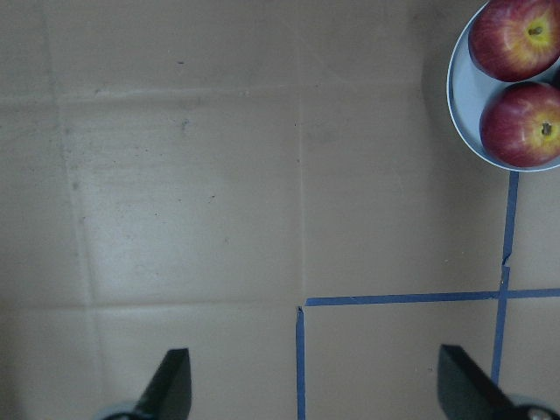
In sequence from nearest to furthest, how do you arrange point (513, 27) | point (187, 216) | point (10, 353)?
point (513, 27) < point (187, 216) < point (10, 353)

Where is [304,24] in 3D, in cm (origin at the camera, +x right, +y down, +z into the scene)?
(2.3, -18.6, 40.3)

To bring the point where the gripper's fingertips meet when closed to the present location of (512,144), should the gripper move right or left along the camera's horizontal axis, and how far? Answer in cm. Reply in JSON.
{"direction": "right", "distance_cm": 19.9}

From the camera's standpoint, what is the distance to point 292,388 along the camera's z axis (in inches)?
19.55

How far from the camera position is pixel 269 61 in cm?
41.1

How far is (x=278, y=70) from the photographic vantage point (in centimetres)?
41.3

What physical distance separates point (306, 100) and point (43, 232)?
32.0cm

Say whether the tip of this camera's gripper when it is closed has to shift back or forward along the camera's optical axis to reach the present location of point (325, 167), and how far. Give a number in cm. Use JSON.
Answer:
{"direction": "forward", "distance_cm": 27.5}

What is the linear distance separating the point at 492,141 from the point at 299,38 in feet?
0.699

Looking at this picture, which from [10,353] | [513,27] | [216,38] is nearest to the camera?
[513,27]

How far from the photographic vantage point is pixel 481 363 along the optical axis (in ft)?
1.609

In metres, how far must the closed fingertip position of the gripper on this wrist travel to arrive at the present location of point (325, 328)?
0.330

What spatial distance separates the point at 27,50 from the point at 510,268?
56.7cm

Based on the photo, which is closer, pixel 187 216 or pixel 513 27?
pixel 513 27

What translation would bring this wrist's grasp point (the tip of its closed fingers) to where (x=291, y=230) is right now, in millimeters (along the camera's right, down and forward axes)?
(0, -36, 291)

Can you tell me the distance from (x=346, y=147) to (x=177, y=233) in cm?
20.7

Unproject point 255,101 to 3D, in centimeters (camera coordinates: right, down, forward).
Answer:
(-2.6, -11.4, 41.9)

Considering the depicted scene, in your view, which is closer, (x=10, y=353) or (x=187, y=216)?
(x=187, y=216)

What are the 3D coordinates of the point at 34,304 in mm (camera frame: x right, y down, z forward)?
(-283, 106, 464)

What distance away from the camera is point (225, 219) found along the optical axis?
447mm

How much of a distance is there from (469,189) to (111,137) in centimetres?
38.7

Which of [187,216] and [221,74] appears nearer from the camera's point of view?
[221,74]

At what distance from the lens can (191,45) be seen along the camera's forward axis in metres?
0.407

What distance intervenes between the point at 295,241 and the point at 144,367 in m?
0.238

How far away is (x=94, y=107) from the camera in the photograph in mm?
418

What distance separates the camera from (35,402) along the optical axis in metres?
0.494

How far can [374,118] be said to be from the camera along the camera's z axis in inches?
16.70
